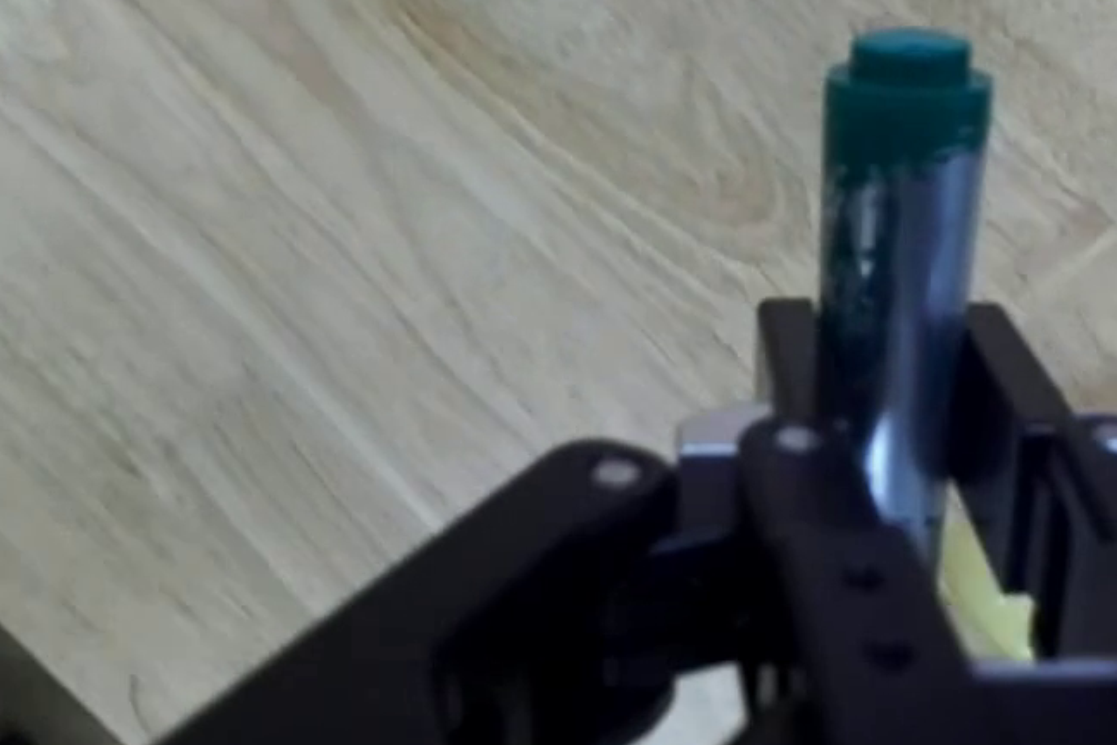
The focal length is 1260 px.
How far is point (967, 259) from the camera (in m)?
0.151
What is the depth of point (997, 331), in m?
0.156
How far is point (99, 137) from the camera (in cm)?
35.3
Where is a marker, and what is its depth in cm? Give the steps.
Location: (904, 92)
Endpoints: (821, 284), (966, 302)
Size in the image = √((966 − 821)² + (302 − 284)²) = 146 px
Real size ≈ 1.7 cm
Distance from the camera = focal length × real size ÷ size in the image = 1260 × 1.7 ÷ 146 = 14.7 cm
